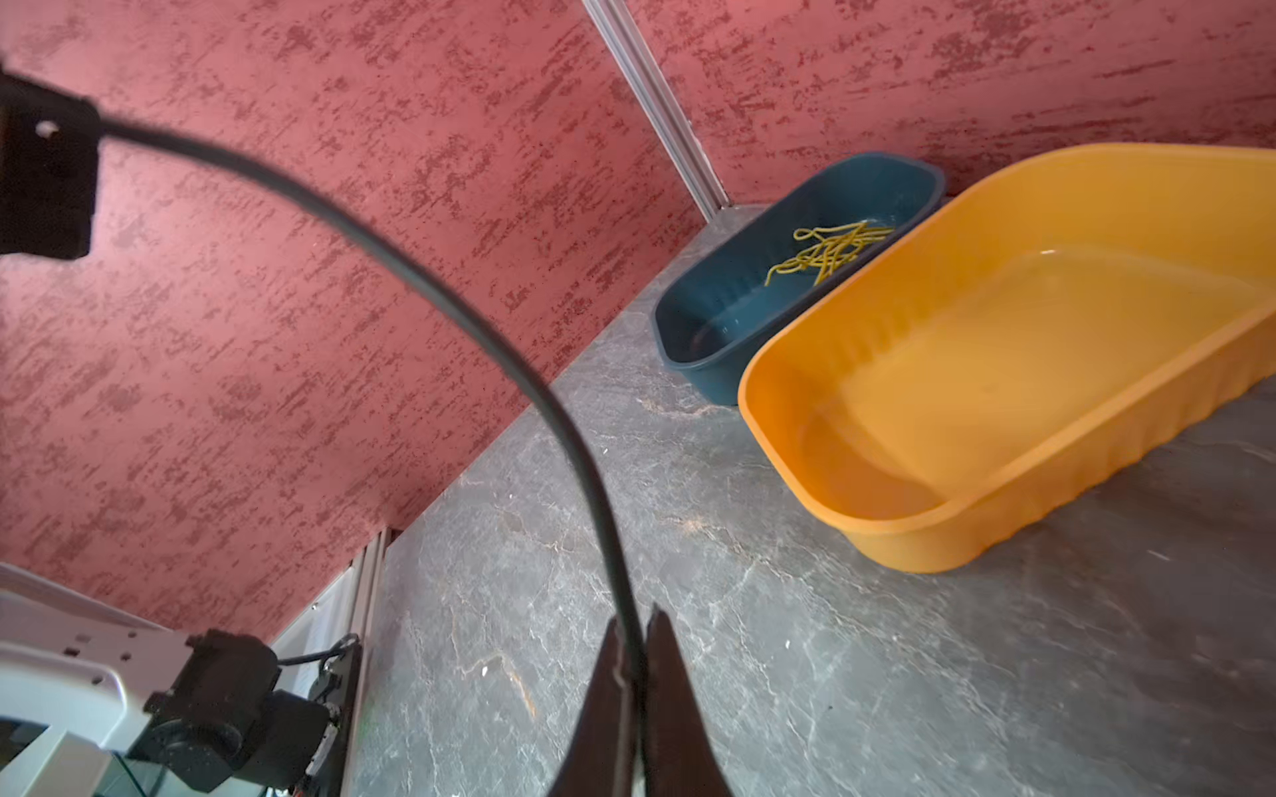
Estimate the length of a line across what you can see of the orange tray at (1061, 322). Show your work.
True size ~ 17.4 cm
Edges: (955, 199), (1123, 466)
Apparent size = sqrt((1123 - 955)**2 + (466 - 199)**2) = 315 px
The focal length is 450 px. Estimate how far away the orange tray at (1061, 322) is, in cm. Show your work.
Depth = focal length * true size / apparent size = 450 * 17.4 / 315 = 24.9 cm
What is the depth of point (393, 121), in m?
0.569
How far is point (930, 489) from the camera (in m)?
0.251
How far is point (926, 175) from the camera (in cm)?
33.5
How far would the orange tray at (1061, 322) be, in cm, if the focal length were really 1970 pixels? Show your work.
Depth = focal length * true size / apparent size = 1970 * 17.4 / 315 = 108.8 cm
